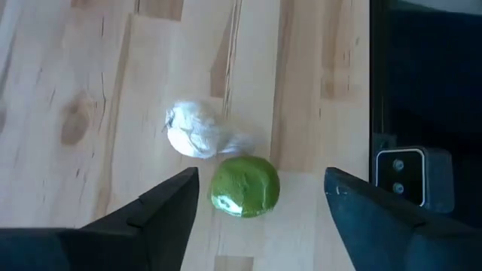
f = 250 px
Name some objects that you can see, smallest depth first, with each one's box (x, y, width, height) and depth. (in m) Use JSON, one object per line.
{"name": "crumpled white plastic bag", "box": [166, 101, 89, 58], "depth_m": 0.159}
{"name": "green round fruit", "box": [210, 156, 70, 62], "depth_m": 0.159}

